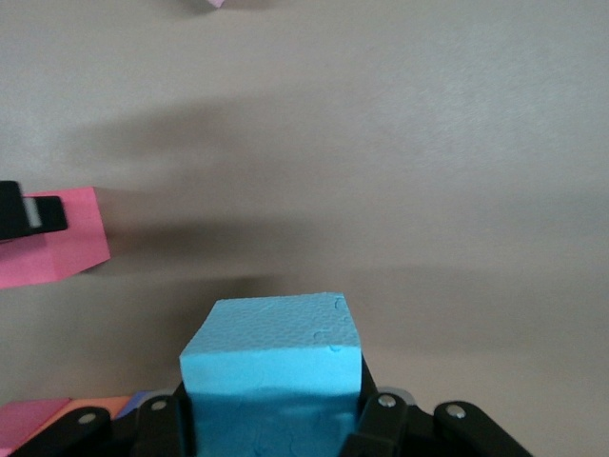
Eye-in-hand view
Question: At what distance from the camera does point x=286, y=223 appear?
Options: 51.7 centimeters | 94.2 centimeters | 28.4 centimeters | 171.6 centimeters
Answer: 28.4 centimeters

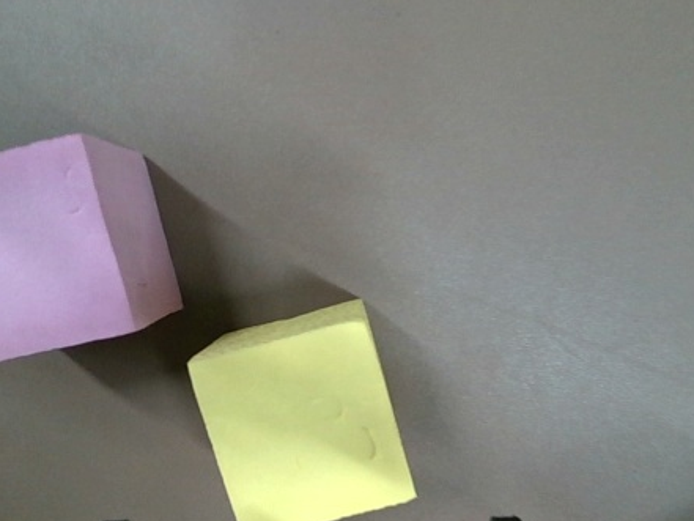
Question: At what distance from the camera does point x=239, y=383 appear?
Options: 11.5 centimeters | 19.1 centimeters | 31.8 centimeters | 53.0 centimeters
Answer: 19.1 centimeters

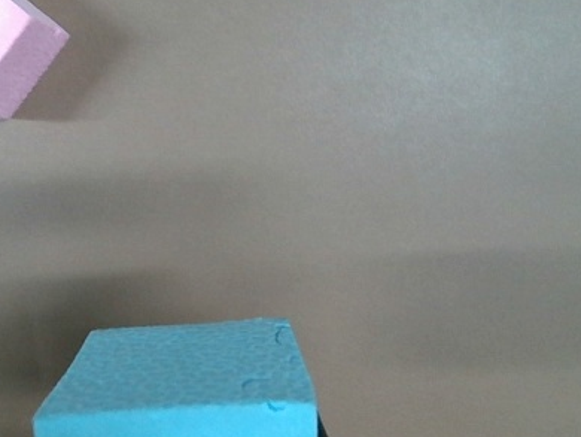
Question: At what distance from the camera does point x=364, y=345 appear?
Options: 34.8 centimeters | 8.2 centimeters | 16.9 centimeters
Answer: 34.8 centimeters

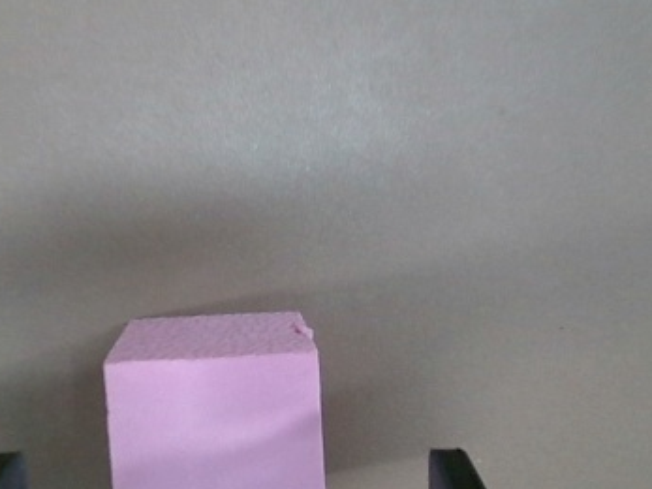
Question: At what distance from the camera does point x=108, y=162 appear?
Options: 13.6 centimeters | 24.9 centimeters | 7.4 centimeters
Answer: 24.9 centimeters

